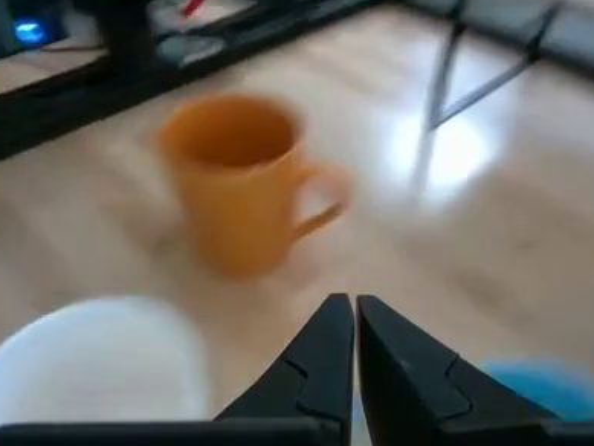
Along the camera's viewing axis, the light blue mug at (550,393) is 18.1 centimeters out.
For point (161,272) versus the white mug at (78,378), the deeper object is point (161,272).
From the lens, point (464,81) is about 53.1 centimeters away.
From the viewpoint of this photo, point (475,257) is 35.1 centimeters away.
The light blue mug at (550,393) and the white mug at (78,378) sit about 19.6 centimeters from each other.
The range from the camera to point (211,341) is 30.5 centimeters.
